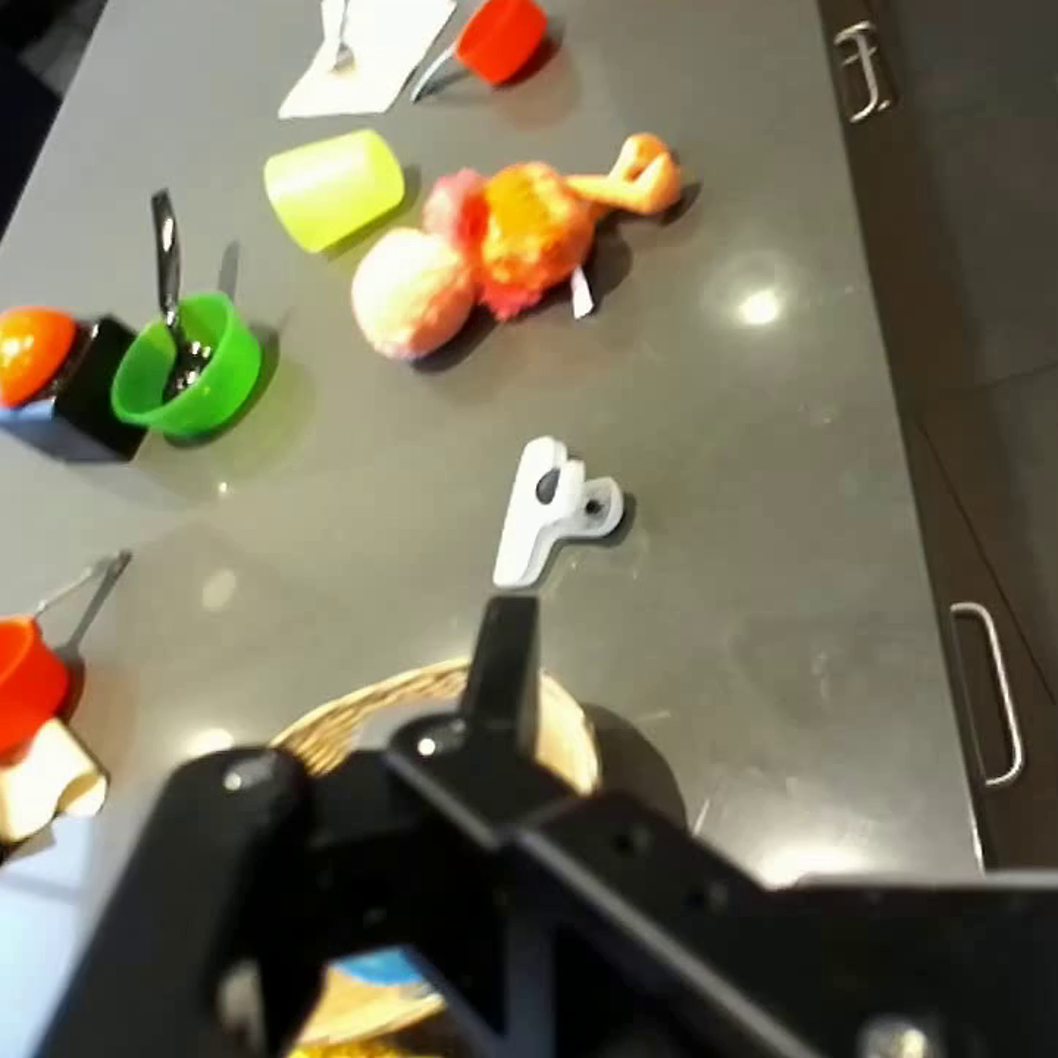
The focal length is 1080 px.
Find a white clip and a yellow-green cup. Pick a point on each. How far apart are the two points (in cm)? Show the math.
White clip: at (531, 507), depth ~ 59.1 cm
Yellow-green cup: at (332, 191), depth ~ 80.1 cm
Difference across the image ~ 29.3 cm
Depth difference = 80.1 - 59.1 = 21.0 cm
Total distance = sqrt(difference across the image**2 + depth difference**2) = sqrt(29.3**2 + 21.0**2) = 36.0 cm
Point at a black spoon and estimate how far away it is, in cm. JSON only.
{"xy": [166, 250], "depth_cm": 84.8}
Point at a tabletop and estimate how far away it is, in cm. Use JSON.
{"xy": [751, 617], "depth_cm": 51.3}
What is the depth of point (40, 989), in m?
0.621
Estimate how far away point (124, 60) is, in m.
1.298
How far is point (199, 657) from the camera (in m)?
0.699
